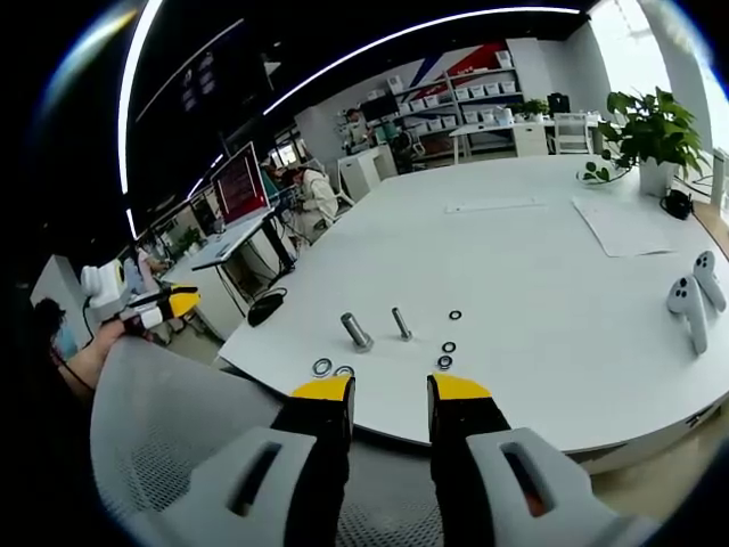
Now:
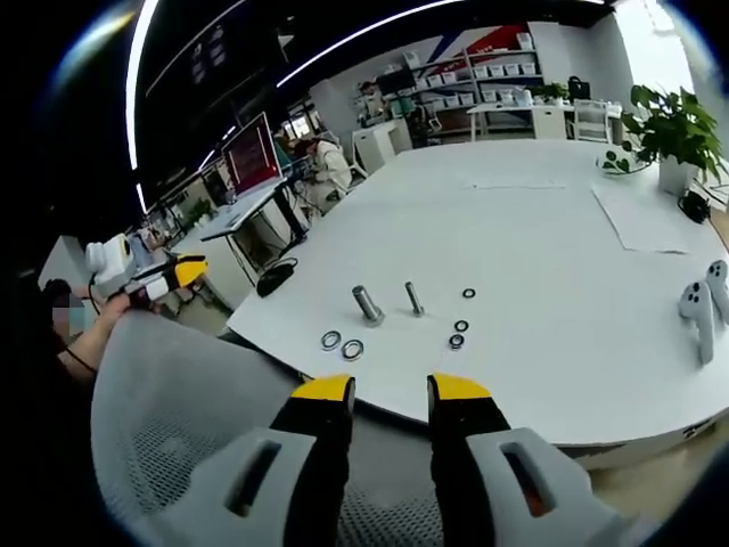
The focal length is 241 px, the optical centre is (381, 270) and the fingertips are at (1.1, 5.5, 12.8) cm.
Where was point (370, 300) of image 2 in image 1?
[359, 327]
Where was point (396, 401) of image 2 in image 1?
[390, 423]
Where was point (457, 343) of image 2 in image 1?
[445, 363]
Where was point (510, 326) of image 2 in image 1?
[498, 343]
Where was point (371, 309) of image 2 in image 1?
[360, 335]
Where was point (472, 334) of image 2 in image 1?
[459, 354]
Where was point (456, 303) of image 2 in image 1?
[442, 325]
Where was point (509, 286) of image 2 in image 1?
[495, 304]
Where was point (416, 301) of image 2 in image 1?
[403, 326]
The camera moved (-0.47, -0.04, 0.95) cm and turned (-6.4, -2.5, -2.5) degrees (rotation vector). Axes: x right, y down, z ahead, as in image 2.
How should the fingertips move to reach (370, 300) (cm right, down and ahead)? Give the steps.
Match in image 1: (359, 327)
Lens distortion: small
With the camera's turn undone = (359, 327) rotated by (6.4, 2.5, 2.5) degrees = (368, 298)
Shift in x = 368 − 370 = -2 px, too small to triangulate
Estimated depth ≈ 34.4 cm
Right of the camera = (x − centre x) × depth / focal length = (370 − 381) × 34.4 / 241 = -1.6 cm
Down from the camera = (y − centre y) × depth / focal length = (300 − 270) × 34.4 / 241 = 4.3 cm
Offset = (right, down, depth) − fingertips = (-1.6, 4.3, 34.4) − (1.1, 5.5, 12.8) = (-2.7, -1.2, 21.6) cm
If I closed now, would that point be between the fingertips? no
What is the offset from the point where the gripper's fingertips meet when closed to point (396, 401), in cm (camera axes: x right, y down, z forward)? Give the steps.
Match in image 1: (390, 423)
Lens distortion: too large to triangulate
Estimated depth ≈ 25.4 cm
Right of the camera ≈ 1.8 cm
Down from the camera ≈ 15.5 cm
Offset = (right, down, depth) − fingertips = (1.8, 15.5, 25.4) − (1.1, 5.5, 12.8) = (0.7, 10.0, 12.6) cm
If I closed now, would that point be between the fingertips? no
